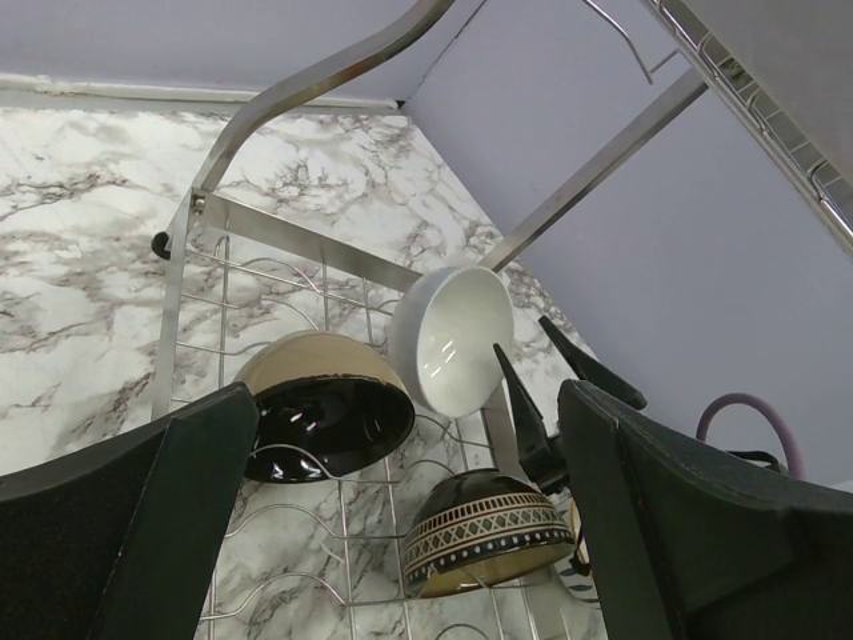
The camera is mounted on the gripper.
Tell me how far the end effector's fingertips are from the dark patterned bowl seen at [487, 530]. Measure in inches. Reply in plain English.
It's 7.1 inches.

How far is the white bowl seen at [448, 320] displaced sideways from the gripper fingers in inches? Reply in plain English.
About 0.9 inches to the right, I think.

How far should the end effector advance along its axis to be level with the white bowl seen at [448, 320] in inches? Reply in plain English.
The white bowl seen at [448, 320] is 7.5 inches ahead.

